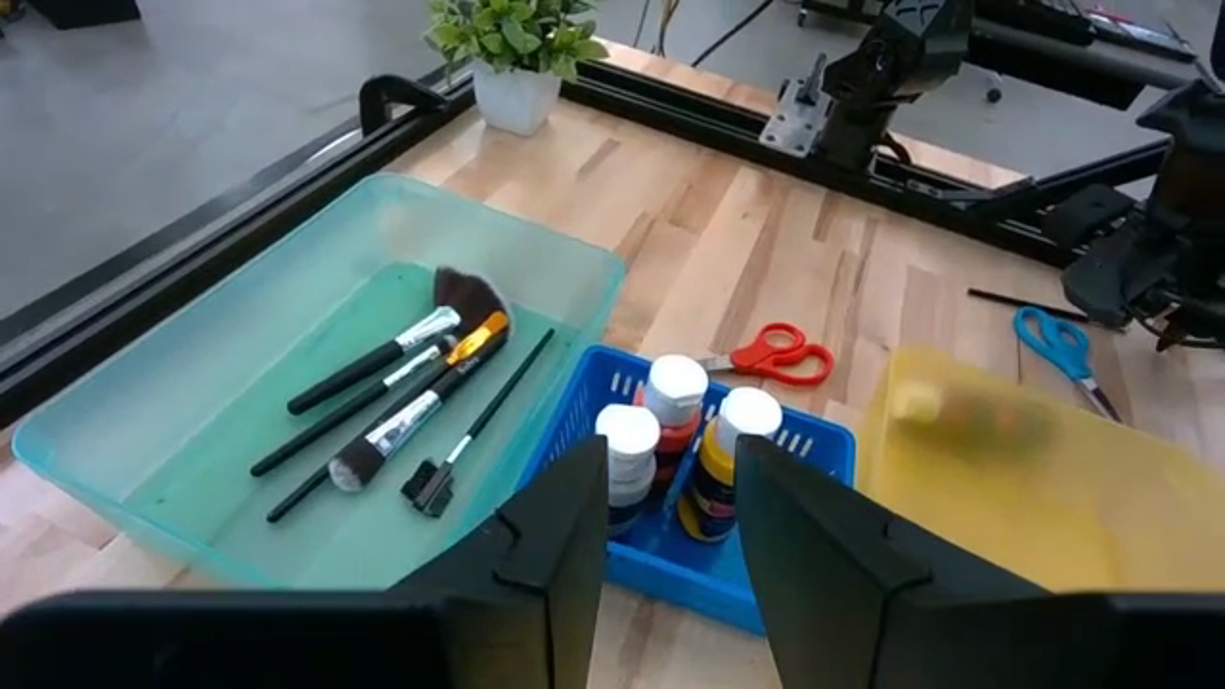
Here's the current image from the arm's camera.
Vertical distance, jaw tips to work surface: 22.0 cm
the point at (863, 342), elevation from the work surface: 0.0 cm
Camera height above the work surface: 31.1 cm
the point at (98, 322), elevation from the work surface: 2.3 cm
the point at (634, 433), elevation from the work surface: 10.3 cm
